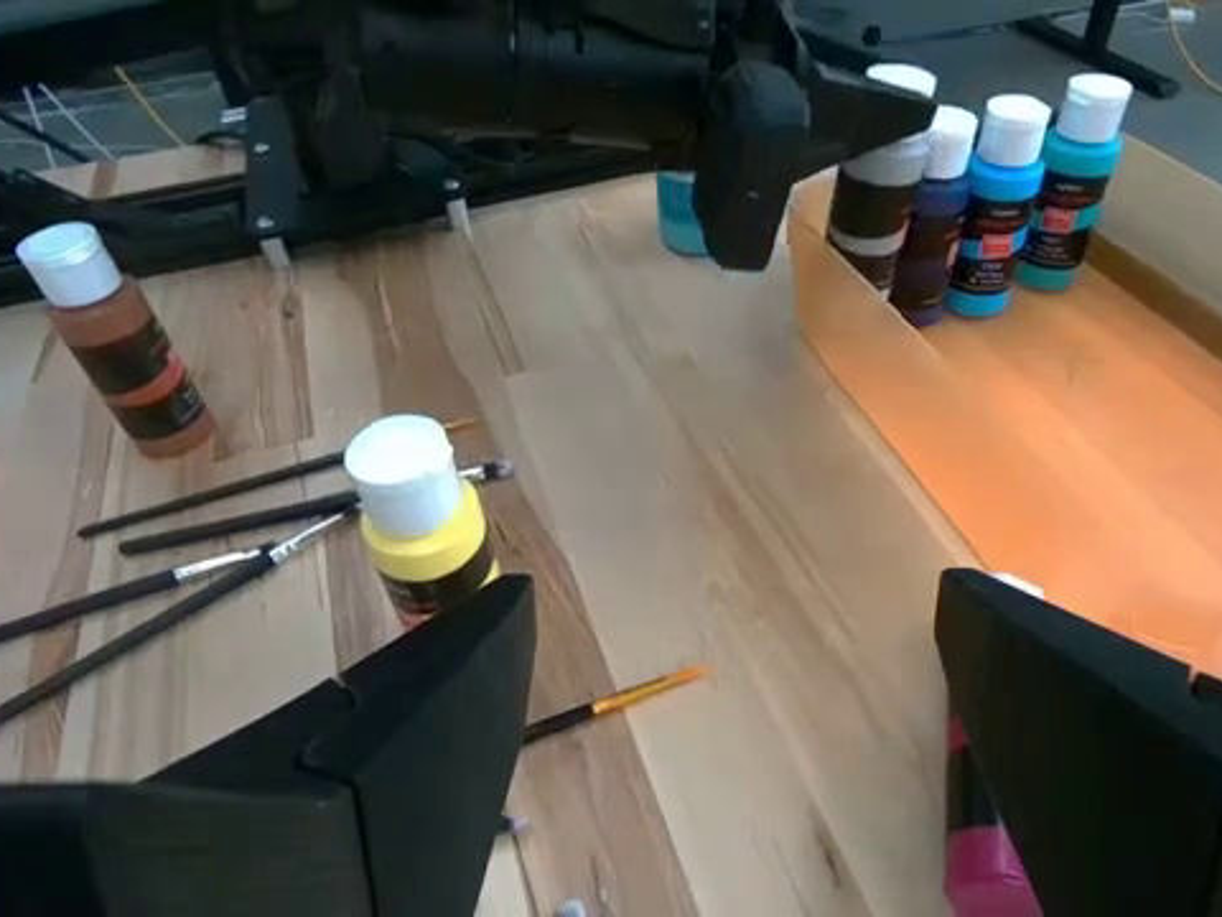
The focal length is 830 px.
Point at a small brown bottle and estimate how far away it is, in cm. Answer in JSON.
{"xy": [105, 322], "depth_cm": 32.0}
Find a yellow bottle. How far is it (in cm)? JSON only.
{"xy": [421, 505], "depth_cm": 21.8}
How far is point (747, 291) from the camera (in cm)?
44.2
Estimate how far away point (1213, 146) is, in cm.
236.9
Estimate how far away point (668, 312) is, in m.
0.43
